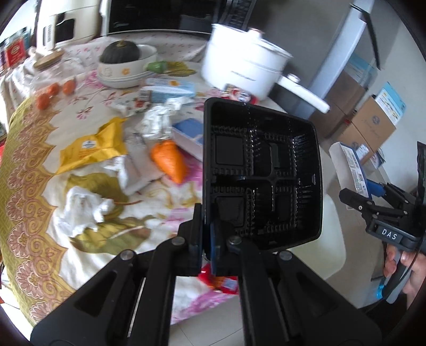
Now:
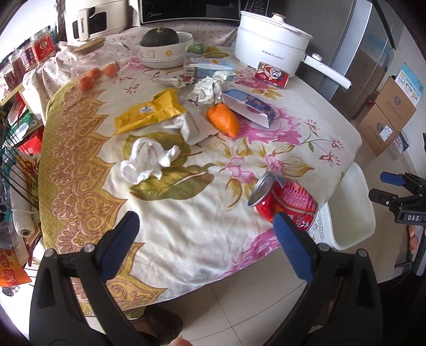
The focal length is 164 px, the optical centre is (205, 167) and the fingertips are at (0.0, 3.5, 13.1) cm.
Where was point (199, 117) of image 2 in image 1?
[142, 157]
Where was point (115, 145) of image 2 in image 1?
[58, 185]
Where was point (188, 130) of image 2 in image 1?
[126, 176]
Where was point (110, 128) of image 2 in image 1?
[55, 163]
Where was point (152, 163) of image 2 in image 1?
[86, 215]
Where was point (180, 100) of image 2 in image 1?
[125, 134]
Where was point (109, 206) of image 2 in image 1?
[54, 252]
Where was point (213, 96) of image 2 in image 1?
[161, 130]
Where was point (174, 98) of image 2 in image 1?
[117, 132]
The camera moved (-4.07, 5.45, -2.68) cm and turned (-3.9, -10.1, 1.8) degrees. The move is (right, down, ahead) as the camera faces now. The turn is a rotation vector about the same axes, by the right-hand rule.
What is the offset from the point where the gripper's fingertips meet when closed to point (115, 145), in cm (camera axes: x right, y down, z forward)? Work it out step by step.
Match in image 1: (58, 185)
Lens distortion: too large to triangulate
Estimated depth ≈ 23.0 cm
Right of the camera ≈ -14.3 cm
Down from the camera ≈ -3.5 cm
Offset = (right, down, depth) - fingertips = (-14.3, -3.5, 23.0) - (0.0, 3.5, 13.1) = (-14.3, -7.0, 9.9) cm
If I closed now, would that point be between the fingertips? no
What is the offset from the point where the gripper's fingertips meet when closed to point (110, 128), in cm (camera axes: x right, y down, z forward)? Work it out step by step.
Match in image 1: (55, 163)
Lens distortion: too large to triangulate
Estimated depth ≈ 24.8 cm
Right of the camera ≈ -16.7 cm
Down from the camera ≈ -6.9 cm
Offset = (right, down, depth) - fingertips = (-16.7, -6.9, 24.8) - (0.0, 3.5, 13.1) = (-16.7, -10.4, 11.7) cm
If I closed now, would that point be between the fingertips? no
